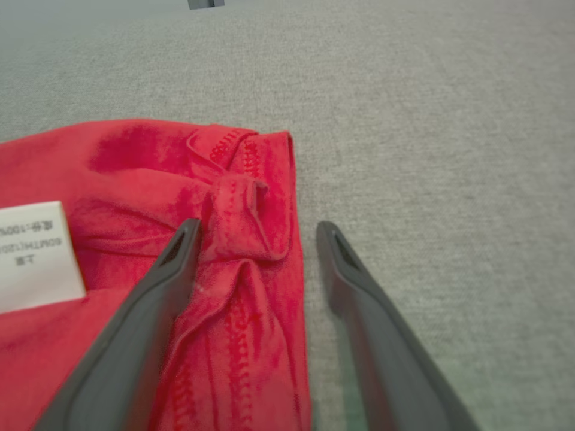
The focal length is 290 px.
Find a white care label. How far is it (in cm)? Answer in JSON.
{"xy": [30, 277], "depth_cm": 8.2}
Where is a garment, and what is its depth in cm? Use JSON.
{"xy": [139, 174], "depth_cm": 10.6}
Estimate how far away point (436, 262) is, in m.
0.093
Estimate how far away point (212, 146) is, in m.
0.113
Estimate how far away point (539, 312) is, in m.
0.083
